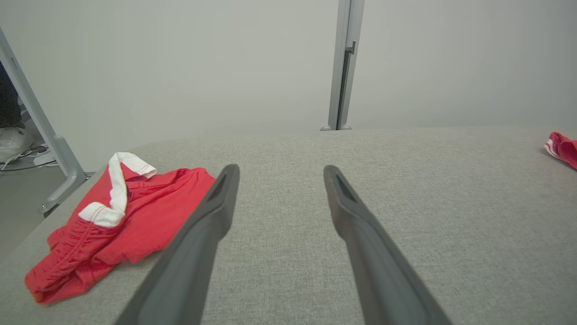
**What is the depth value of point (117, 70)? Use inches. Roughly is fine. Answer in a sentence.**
Point (117, 70) appears at a camera distance of 26 in.

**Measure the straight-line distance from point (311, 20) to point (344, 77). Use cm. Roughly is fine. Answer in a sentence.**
The actual distance between point (311, 20) and point (344, 77) is close to 19 cm.

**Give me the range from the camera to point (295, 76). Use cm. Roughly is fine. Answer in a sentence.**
From where the picture was taken, point (295, 76) is about 68 cm away.

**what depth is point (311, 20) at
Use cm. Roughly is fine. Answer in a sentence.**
Seen from the camera, point (311, 20) lies at a depth of 60 cm.

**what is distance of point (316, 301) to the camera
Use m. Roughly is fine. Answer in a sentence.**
The z-distance from the camera to point (316, 301) is 0.18 m.

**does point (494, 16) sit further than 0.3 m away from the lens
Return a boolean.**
True

